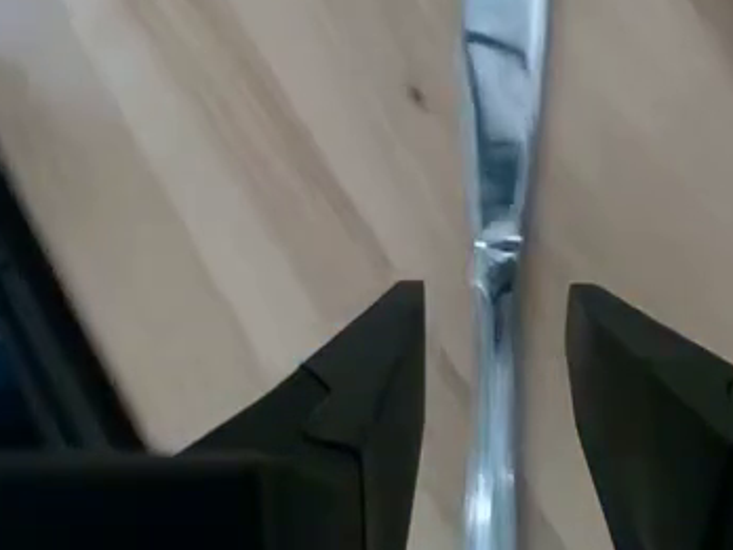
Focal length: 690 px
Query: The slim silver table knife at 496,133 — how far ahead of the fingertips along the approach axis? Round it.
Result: roughly 6 centimeters
